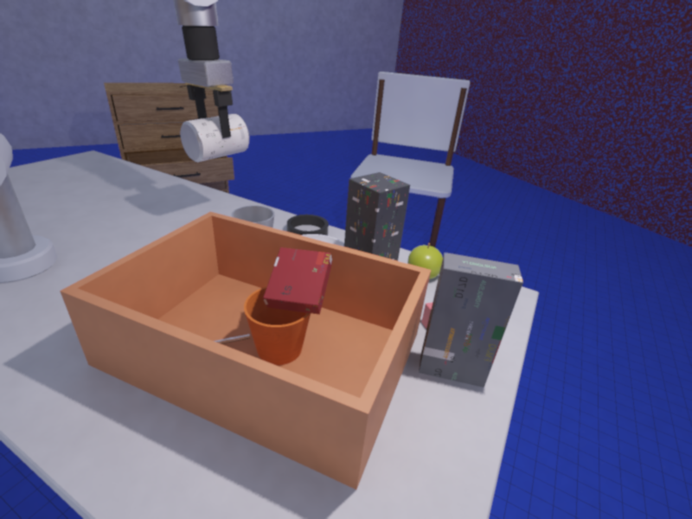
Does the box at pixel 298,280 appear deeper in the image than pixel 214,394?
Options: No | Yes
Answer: Yes
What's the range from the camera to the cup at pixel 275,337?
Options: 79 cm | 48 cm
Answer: 48 cm
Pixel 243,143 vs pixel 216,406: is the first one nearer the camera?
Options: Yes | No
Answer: No
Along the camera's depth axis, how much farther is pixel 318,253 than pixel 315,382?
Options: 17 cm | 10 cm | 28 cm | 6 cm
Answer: 17 cm
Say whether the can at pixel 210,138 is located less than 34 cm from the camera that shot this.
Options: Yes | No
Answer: No
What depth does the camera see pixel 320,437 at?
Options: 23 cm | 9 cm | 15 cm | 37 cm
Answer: 37 cm
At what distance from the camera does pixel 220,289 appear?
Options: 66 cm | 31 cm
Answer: 66 cm
